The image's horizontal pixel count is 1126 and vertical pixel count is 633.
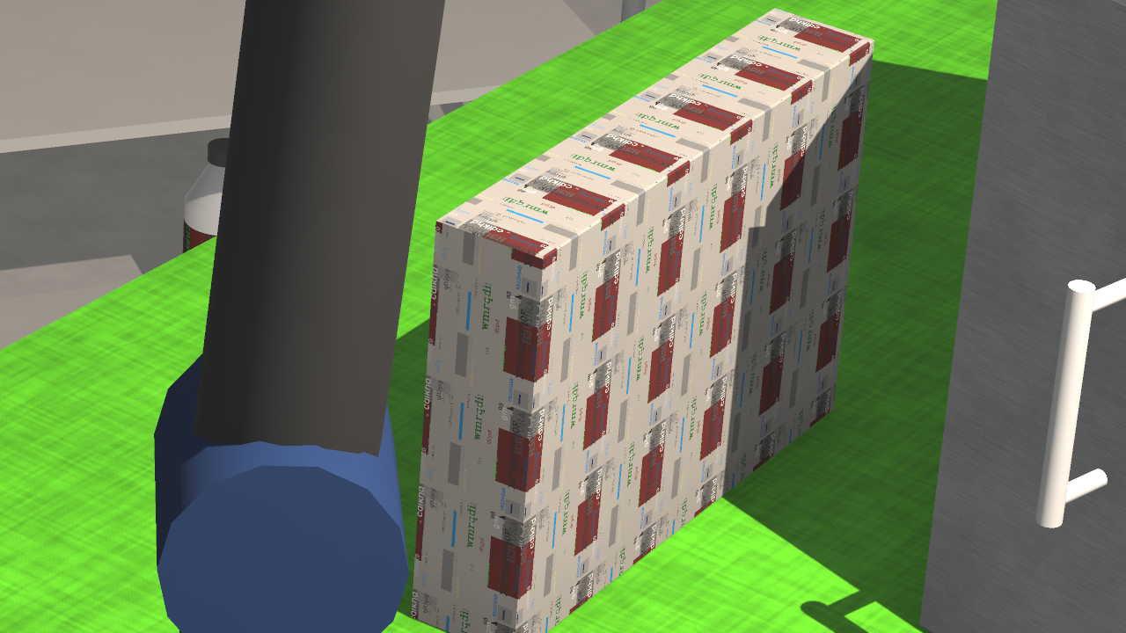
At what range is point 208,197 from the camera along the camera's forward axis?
12.596 ft

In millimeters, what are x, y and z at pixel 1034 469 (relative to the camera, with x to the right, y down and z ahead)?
(197, 64, 1894)

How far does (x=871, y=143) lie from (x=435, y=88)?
1.273 metres

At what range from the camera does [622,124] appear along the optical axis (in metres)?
1.954

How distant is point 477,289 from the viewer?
6.120 feet

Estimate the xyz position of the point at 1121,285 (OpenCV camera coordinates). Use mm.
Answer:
(224, -13, 1818)

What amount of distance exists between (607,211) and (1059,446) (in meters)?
0.212

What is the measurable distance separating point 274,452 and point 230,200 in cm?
9.5

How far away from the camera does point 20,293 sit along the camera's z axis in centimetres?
396.8

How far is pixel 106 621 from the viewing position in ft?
6.352

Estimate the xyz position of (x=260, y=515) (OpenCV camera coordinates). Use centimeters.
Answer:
(-11.1, 7.3, 166.0)

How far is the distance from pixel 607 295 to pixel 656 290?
0.146 feet

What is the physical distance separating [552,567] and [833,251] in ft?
0.790

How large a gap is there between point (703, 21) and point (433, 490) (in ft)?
2.179

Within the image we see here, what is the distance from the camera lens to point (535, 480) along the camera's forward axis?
189.6cm

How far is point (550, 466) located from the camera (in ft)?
6.247

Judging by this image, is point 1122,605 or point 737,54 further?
point 737,54

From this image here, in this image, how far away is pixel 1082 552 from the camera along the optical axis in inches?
74.27

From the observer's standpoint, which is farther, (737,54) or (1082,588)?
(737,54)

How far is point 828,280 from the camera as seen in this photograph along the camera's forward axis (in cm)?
209.1
